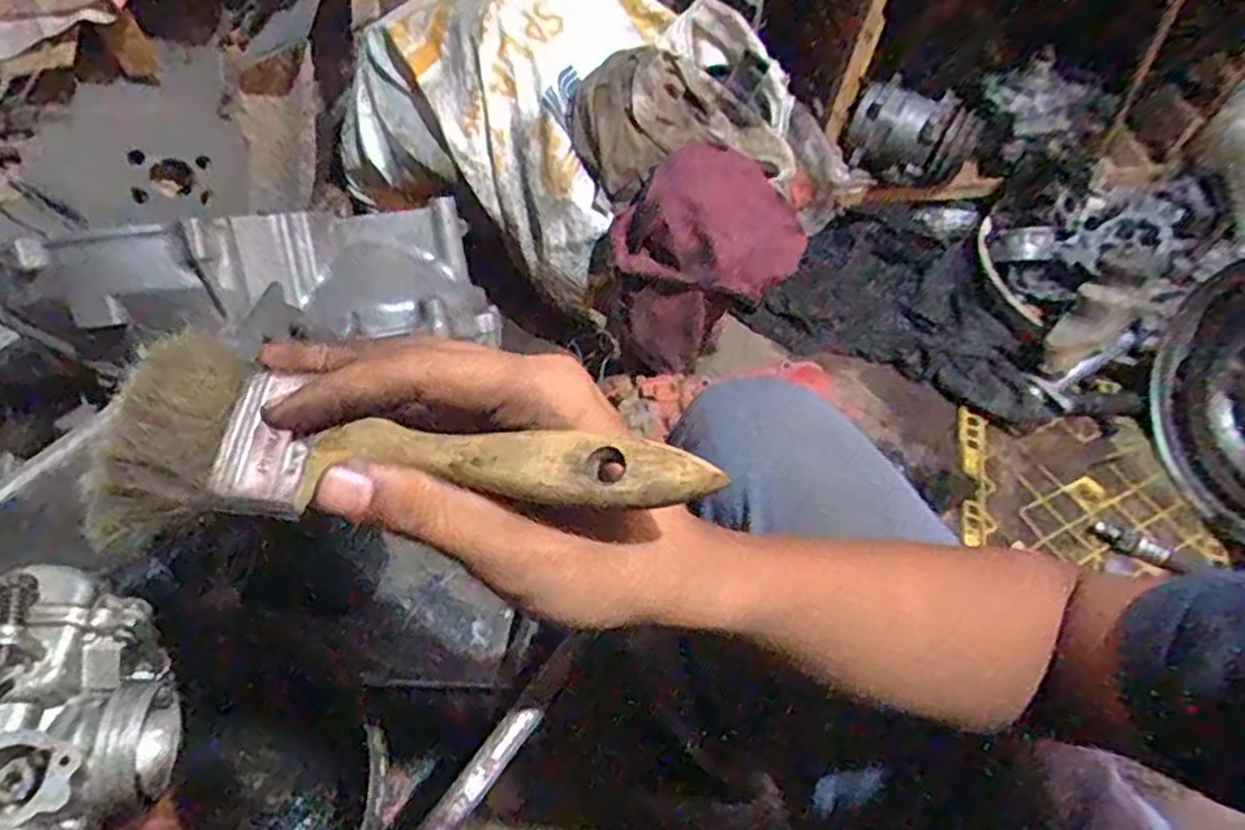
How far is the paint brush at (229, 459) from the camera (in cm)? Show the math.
Edge pixels: (81, 527), (718, 471)
True size across the view: about 19.2 cm
Size in the image = sqrt((718 - 81)^2 + (527 - 471)^2) = 639 px
Focal length: about 760 px
Distance = focal length * true size / size in the image = 760 * 19.2 / 639 = 22.8 cm
